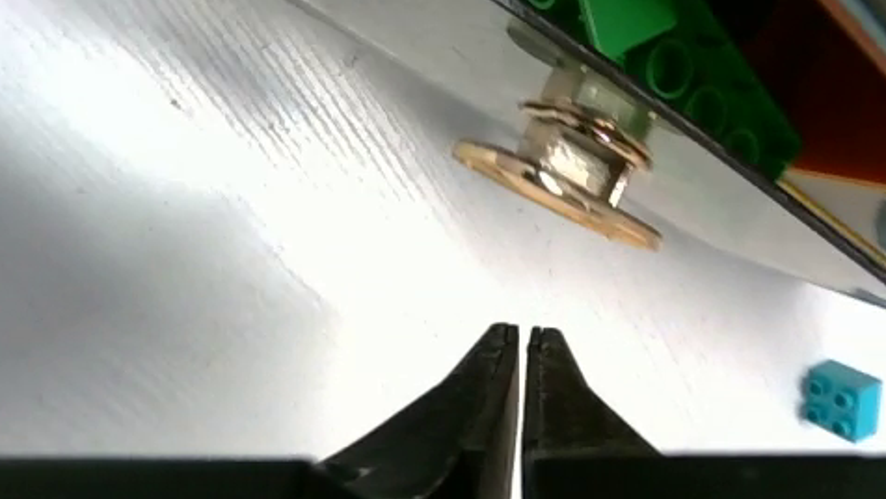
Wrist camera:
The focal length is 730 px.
Input: How far should I advance the hand so its fingertips are level with the cyan lego?
Output: Around 4.1 inches.
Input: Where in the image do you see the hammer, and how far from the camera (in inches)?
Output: Hammer not found.
Input: How much left-right adjustment before the fingers are lined up with the cream knob @ <563, 161>?
Output: Right by 0.3 inches.
